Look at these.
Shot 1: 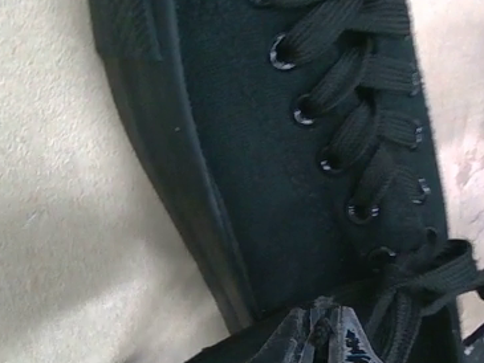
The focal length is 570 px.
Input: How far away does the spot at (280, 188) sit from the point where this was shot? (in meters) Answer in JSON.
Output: {"estimate_m": 0.157}
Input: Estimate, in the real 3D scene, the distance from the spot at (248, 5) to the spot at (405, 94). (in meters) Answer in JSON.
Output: {"estimate_m": 0.053}
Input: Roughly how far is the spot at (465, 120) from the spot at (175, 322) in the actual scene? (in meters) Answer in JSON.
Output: {"estimate_m": 0.183}
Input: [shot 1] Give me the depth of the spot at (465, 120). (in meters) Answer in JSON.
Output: {"estimate_m": 0.281}
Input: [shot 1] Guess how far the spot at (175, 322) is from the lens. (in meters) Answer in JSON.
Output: {"estimate_m": 0.183}
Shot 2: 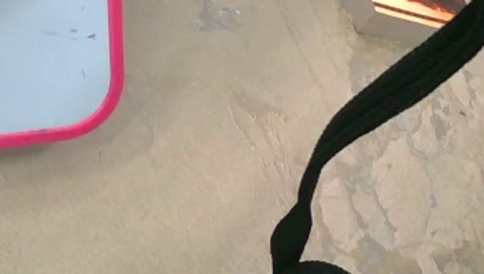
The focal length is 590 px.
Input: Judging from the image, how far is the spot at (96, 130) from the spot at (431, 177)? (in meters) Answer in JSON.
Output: {"estimate_m": 0.210}
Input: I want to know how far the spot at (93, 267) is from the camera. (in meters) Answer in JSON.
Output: {"estimate_m": 0.258}
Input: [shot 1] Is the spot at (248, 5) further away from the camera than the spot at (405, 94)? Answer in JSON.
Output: {"estimate": false}
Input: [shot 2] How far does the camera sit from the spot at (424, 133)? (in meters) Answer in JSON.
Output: {"estimate_m": 0.391}
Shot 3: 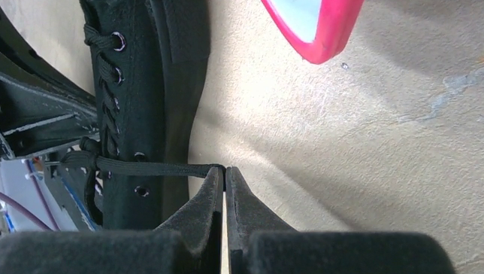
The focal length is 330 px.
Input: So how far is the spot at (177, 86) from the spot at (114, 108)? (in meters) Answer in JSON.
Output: {"estimate_m": 0.037}
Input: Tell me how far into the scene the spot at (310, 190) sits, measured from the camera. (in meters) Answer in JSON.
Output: {"estimate_m": 0.149}
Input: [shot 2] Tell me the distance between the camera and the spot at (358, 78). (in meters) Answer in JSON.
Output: {"estimate_m": 0.389}
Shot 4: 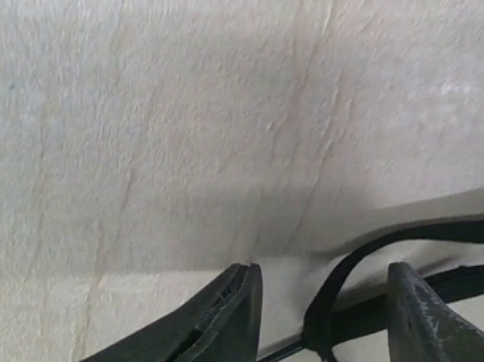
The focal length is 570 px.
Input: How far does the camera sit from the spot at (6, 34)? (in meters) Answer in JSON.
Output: {"estimate_m": 0.132}
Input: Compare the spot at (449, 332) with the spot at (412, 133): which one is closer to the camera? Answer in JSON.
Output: {"estimate": "spot at (449, 332)"}
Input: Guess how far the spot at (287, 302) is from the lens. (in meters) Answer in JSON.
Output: {"estimate_m": 0.165}
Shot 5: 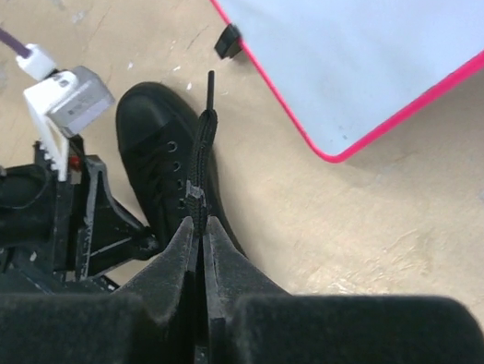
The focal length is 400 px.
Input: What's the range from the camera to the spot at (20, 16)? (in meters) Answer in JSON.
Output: {"estimate_m": 0.437}
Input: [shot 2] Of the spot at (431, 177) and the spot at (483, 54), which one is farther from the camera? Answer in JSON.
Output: {"estimate": "spot at (483, 54)"}
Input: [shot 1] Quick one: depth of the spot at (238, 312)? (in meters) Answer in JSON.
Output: {"estimate_m": 0.175}
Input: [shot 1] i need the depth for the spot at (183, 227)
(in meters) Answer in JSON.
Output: {"estimate_m": 0.174}
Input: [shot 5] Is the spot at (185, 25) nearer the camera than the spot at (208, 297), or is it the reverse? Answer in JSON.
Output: {"estimate": "spot at (208, 297)"}
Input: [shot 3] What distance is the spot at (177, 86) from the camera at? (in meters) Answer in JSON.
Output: {"estimate_m": 0.165}
